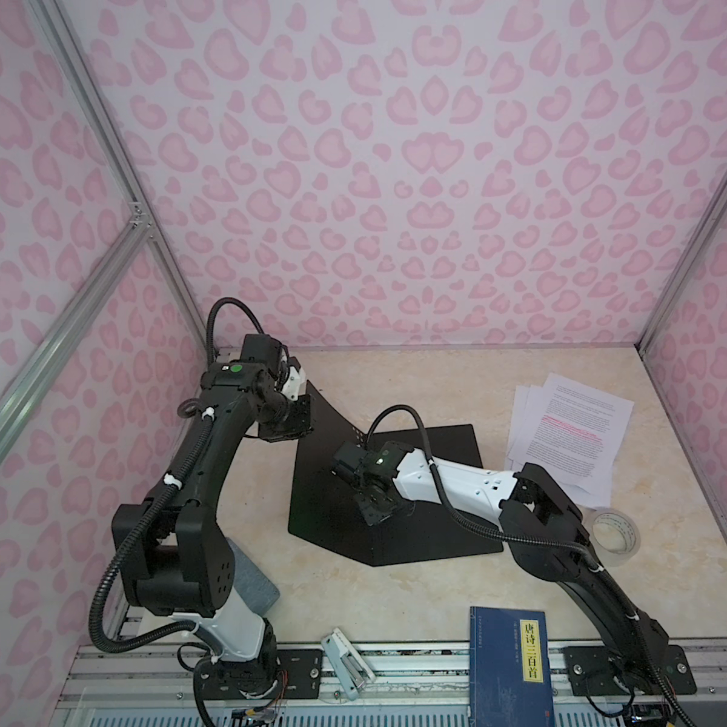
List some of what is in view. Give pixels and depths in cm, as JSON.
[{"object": "top printed paper sheet", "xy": [581, 429], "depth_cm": 106.7}, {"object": "white bracket on rail", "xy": [354, 674], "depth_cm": 73.3}, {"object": "grey sponge block", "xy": [257, 590], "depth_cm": 80.7}, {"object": "clear tape roll", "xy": [615, 537], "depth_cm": 90.3}, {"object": "blue book", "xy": [510, 683], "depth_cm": 72.9}]
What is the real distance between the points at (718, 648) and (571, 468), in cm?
39.0
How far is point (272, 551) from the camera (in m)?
0.882
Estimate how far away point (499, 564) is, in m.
0.870
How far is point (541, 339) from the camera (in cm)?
125.5
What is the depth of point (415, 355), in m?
1.221
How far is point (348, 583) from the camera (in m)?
0.846
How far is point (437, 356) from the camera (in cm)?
122.2
